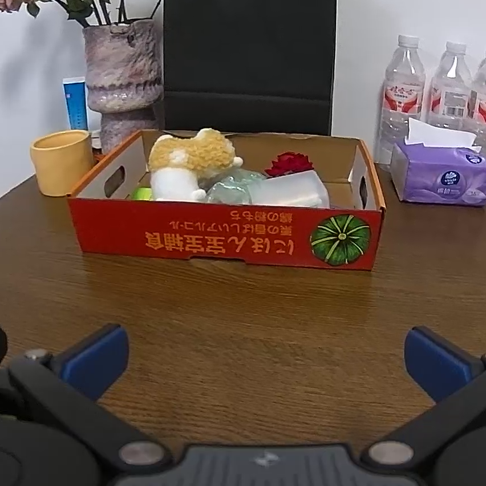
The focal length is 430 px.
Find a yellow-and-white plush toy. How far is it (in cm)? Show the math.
Location: (177, 163)
Opposite edges: (151, 173), (241, 158)
Span in the image = √((241 − 151)² + (173 − 158)²) = 91 px
Real span ≈ 11.1 cm
Depth = focal length × real span / span in the image = 430 × 11.1 / 91 = 52.5 cm
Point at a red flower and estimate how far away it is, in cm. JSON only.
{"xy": [288, 163], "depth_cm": 52.5}
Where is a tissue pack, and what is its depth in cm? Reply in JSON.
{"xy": [456, 175], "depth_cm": 55.0}
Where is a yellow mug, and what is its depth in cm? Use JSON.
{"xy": [63, 155], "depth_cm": 56.3}
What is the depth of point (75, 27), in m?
0.712
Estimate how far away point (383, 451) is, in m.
0.057
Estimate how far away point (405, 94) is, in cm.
60.9
